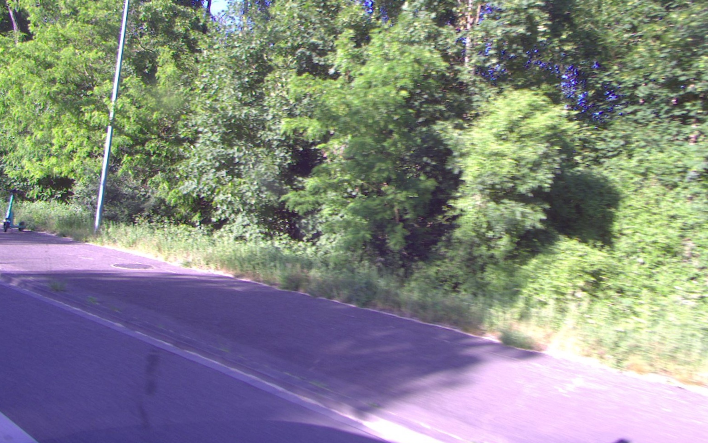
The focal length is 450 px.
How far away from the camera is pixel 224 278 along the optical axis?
936 cm

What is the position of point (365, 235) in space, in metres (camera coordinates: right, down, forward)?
(0.22, 0.27, 8.65)

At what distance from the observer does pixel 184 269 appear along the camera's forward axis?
32.7ft

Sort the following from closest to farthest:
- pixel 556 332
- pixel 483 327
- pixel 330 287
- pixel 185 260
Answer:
1. pixel 556 332
2. pixel 483 327
3. pixel 330 287
4. pixel 185 260

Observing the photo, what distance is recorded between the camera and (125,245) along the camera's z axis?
1192 cm

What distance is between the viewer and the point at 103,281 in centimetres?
782

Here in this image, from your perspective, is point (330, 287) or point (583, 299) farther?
point (330, 287)

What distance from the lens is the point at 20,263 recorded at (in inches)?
346

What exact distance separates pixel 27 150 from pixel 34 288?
12261 mm

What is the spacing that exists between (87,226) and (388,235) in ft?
32.4

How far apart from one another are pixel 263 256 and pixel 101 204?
278 inches

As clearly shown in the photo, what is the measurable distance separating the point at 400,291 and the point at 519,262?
7.11 ft

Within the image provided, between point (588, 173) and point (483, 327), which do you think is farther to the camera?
point (588, 173)

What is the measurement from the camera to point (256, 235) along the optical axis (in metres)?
11.6

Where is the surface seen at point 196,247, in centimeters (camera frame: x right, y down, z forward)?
(-388, 61, 1121)

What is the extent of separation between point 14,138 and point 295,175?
13.0m

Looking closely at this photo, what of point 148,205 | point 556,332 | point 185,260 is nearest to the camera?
point 556,332

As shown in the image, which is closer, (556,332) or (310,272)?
(556,332)

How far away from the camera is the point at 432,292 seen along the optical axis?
26.7 feet

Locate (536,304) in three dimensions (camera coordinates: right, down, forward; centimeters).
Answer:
(288, 125, 703)

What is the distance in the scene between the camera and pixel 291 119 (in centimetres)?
1212

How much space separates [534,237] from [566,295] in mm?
2070

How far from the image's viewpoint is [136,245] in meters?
11.8
